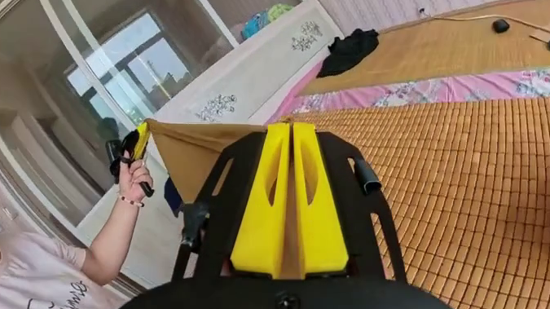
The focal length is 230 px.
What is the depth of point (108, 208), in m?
1.056
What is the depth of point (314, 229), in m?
0.066
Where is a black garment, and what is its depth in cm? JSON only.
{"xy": [357, 46], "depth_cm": 151.8}
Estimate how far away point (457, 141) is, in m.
0.540
